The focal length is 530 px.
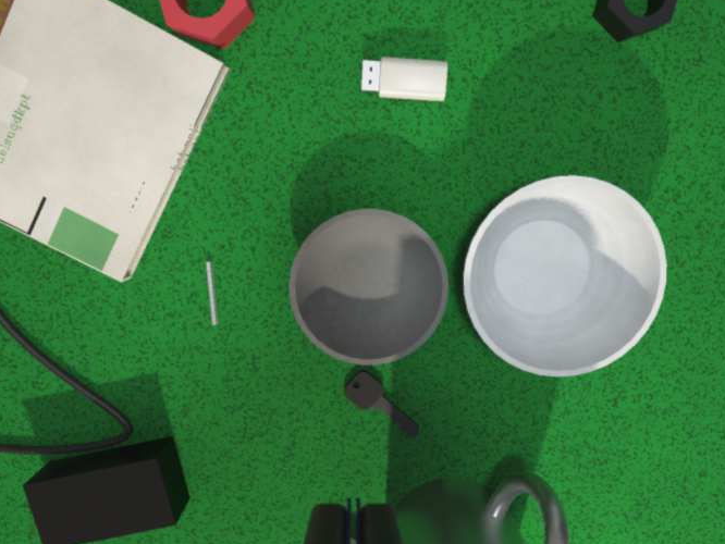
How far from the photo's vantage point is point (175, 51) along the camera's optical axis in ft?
0.840

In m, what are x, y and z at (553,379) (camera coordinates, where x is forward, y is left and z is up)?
(0.298, -0.108, -0.060)

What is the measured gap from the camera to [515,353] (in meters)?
0.265

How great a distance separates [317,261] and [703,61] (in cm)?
22.5

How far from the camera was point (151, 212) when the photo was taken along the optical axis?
26.9 cm

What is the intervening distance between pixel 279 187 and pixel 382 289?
0.077 meters

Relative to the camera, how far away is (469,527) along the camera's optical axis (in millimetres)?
264

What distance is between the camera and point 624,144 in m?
0.276

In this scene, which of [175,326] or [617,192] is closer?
[617,192]

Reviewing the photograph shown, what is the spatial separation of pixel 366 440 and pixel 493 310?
0.341 feet

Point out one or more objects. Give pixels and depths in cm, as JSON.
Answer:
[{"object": "bowl", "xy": [368, 286], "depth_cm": 28.5}, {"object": "plug", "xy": [405, 78], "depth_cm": 26.1}, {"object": "block", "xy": [108, 494], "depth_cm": 28.2}, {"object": "nut", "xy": [213, 26], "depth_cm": 24.7}, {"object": "key", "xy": [377, 400], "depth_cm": 29.7}]

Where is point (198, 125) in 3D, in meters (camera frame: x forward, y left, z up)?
(0.273, 0.084, 0.075)

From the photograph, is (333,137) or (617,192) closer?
(617,192)

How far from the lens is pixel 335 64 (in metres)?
0.269

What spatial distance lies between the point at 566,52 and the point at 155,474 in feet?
0.999

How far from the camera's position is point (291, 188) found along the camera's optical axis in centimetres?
28.0

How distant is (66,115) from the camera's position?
0.856 feet
